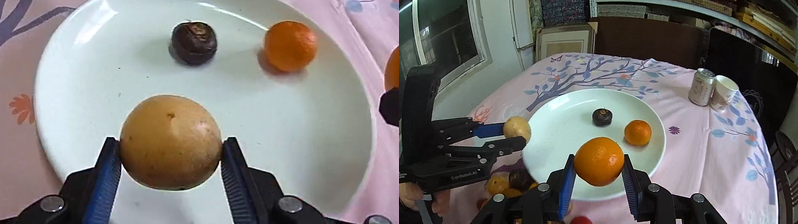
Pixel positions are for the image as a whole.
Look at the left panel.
Measured from the camera, the tan round fruit at column 170, row 141 is 10.4 cm away.
The width across the tan round fruit at column 170, row 141 works out to 3.8 cm.
As the crow flies, the tan round fruit at column 170, row 141 to the white plate at column 85, row 61 is 14.8 cm.
